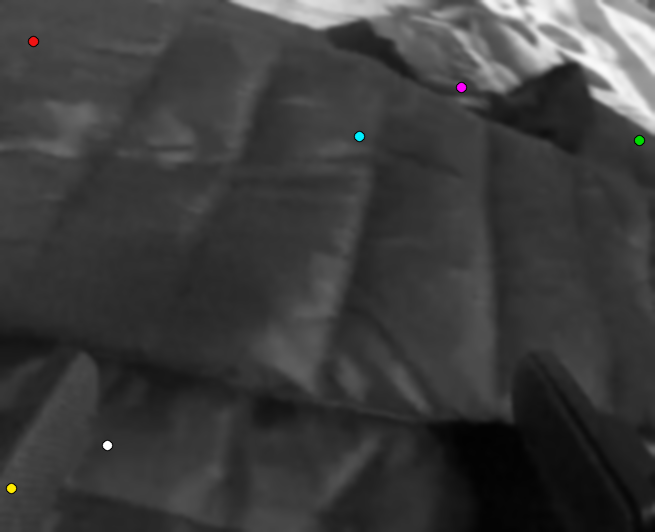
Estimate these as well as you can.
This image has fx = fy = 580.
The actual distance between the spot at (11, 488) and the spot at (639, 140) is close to 36.6 cm.
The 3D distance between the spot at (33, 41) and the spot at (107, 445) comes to 16.6 cm.
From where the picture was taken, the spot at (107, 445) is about 15.1 cm away.
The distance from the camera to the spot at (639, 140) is 32.2 cm.
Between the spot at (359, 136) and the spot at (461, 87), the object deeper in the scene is the spot at (461, 87).
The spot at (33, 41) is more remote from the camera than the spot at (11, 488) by 13.4 cm.
